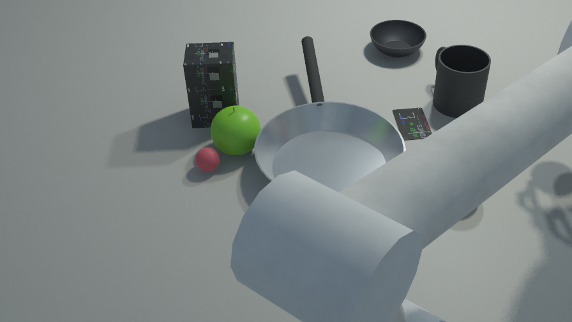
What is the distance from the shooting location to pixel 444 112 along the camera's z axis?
4.148 ft

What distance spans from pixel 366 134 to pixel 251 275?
67.7 cm

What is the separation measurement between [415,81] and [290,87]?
0.767 feet

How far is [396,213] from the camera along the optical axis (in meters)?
0.59

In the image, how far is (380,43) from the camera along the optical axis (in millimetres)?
1435

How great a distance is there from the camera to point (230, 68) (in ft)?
3.86

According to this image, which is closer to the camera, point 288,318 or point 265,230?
point 265,230

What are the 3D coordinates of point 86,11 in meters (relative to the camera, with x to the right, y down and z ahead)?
(-0.439, -0.329, 1.580)

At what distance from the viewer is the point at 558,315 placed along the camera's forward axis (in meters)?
0.94

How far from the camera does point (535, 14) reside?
1.52 meters

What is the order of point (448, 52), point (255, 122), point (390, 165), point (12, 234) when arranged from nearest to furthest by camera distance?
point (390, 165) → point (12, 234) → point (255, 122) → point (448, 52)

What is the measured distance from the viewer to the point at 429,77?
4.444 feet

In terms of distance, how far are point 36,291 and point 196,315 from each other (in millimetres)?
232

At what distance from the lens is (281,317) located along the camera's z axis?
95.3 cm

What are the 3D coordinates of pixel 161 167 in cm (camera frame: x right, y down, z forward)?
(-20.5, 1.0, 118.5)

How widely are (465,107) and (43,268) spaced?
734 mm

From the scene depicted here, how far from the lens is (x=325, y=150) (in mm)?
1199

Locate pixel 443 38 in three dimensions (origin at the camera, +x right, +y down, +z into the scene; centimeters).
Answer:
(31.9, -24.8, 145.5)

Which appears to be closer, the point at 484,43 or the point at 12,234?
the point at 12,234

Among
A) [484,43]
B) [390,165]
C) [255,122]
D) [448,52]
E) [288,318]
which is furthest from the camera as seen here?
[484,43]

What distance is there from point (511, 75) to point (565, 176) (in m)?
0.28

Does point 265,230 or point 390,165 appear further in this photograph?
point 390,165

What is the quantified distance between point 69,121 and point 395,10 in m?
0.72
